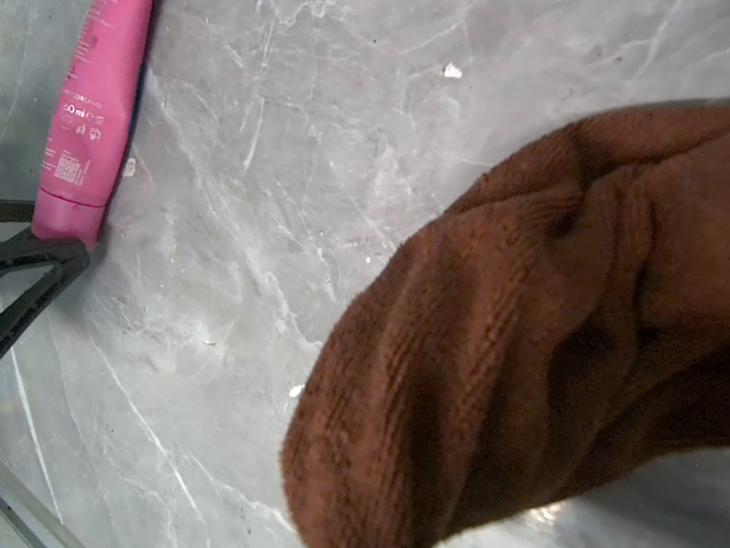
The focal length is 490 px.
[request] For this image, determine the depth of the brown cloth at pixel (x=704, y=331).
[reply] Roughly 0.104 metres
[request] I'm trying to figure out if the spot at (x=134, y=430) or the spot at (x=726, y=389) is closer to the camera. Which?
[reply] The spot at (x=726, y=389)
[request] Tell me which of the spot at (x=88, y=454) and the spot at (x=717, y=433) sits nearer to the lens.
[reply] The spot at (x=717, y=433)
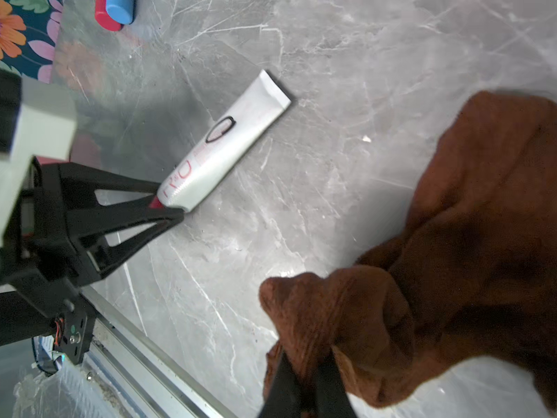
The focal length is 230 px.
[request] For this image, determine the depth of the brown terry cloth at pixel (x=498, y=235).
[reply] Roughly 0.109 metres
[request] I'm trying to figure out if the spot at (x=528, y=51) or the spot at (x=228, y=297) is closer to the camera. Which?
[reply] The spot at (x=528, y=51)
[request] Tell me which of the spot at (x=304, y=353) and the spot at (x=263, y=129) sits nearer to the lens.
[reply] The spot at (x=304, y=353)
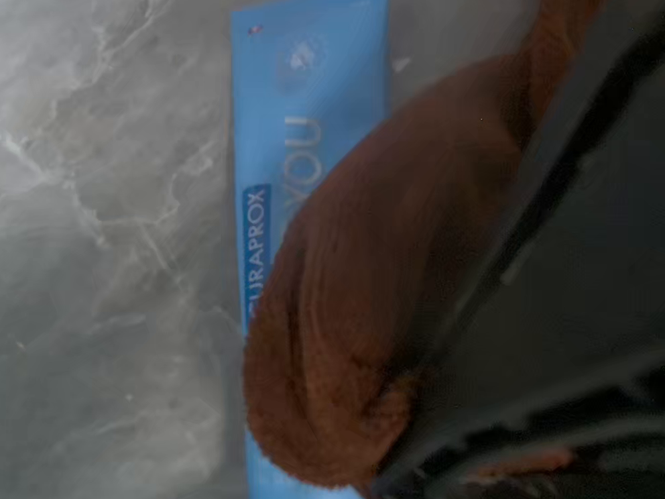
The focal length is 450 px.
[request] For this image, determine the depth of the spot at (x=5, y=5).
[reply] Roughly 0.139 metres
